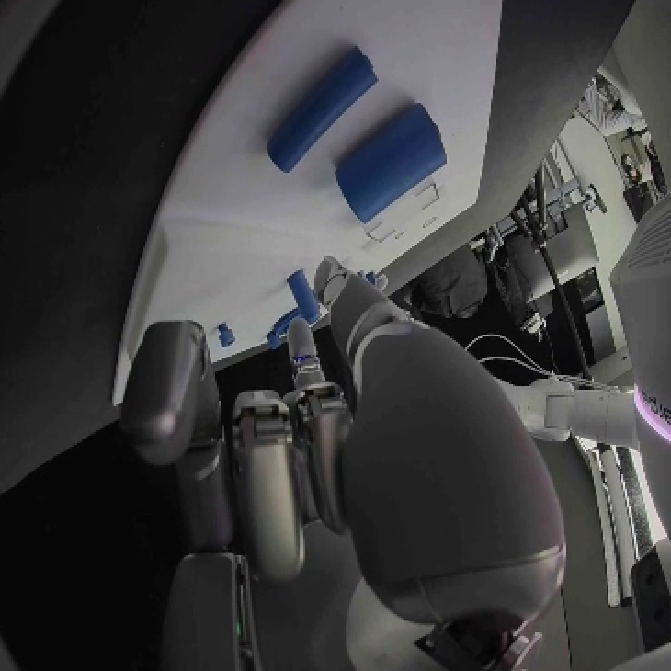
How far away from the viewer does point (331, 217) sit (inches)? Format: JSON Answer: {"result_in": 7.5}
What's the distance to point (442, 184) from the camera position (inches)? Format: JSON Answer: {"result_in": 8.8}
Is point (423, 133) less than 6 in from the camera? Format: JSON Answer: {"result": true}
